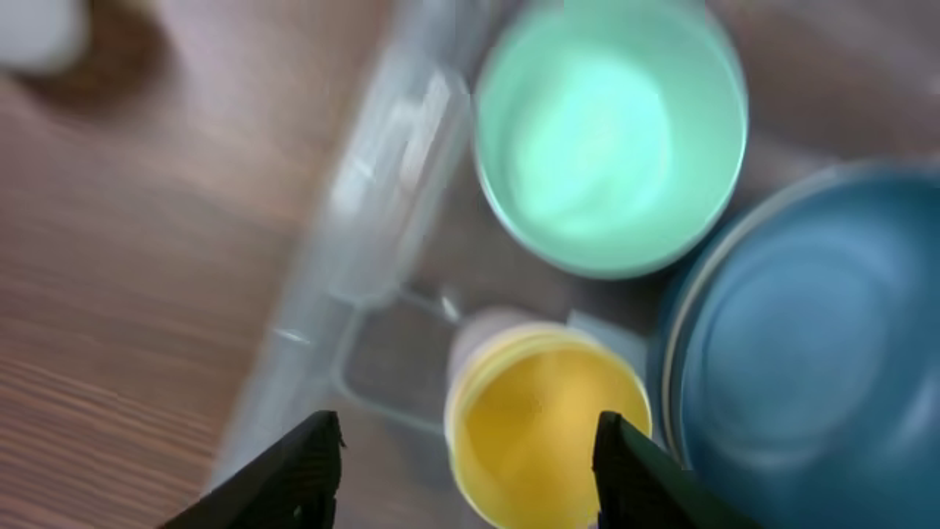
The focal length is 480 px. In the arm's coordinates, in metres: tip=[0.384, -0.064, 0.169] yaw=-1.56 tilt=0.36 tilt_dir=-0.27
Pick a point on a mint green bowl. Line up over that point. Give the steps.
Mint green bowl: pixel (611, 93)
Going straight down, the gripper lands at: (436, 288)
Offset right in the picture ≈ 0.088 m
Offset up in the picture ≈ 0.105 m
Picture right, in the arm's axes = (cos(yaw), sin(yaw)) = (cos(-1.56), sin(-1.56)) = (0.011, -1.000)
Picture up, in the arm's axes = (-sin(yaw), cos(yaw)) = (1.000, 0.011)
Move = offset right × picture right + offset up × picture up = 0.088 × (0.011, -1.000) + 0.105 × (1.000, 0.011) = (0.106, -0.087) m
Target = tip + move = (0.384, -0.064) + (0.106, -0.087) = (0.490, -0.151) m
Distance to move = √(0.106² + (-0.087)²) = 0.137 m
Lined up to begin with (within 0.02 m)? 0.137 ≥ 0.02, so no
